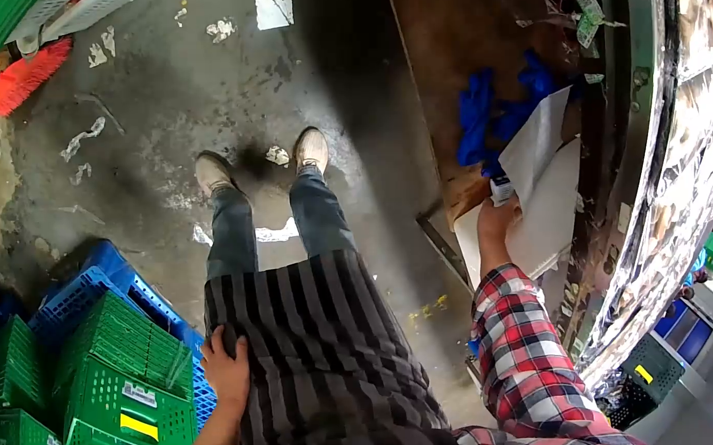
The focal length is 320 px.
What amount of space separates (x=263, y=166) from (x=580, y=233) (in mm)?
839

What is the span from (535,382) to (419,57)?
46.7cm

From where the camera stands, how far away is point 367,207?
1.096m

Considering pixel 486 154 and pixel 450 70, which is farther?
pixel 486 154

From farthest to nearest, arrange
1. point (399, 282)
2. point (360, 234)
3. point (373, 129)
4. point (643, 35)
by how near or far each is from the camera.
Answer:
1. point (399, 282)
2. point (360, 234)
3. point (373, 129)
4. point (643, 35)

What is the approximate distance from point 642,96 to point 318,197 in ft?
2.407

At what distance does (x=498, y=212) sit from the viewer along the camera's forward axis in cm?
48.7

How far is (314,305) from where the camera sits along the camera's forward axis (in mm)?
543

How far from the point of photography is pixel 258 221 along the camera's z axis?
1.019 m

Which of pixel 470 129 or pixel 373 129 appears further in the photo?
pixel 373 129

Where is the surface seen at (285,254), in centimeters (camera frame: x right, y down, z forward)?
(-24.8, 11.3, 109.2)

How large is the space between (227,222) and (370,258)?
2.021 feet

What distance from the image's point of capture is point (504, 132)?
0.554 m

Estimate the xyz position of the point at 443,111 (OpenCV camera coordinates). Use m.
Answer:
(0.144, -0.191, 0.505)

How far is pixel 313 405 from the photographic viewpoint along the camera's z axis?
1.188ft

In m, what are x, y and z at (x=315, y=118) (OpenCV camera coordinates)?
(-0.123, -0.292, 0.864)

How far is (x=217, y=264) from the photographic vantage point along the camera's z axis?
61.4cm

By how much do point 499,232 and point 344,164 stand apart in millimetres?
607

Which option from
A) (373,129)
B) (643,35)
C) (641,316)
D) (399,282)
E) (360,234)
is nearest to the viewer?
(643,35)

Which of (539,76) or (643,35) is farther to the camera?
(539,76)

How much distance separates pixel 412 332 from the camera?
156.9 cm

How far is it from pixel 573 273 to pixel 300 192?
0.680 m

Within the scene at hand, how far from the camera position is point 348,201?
41.49 inches
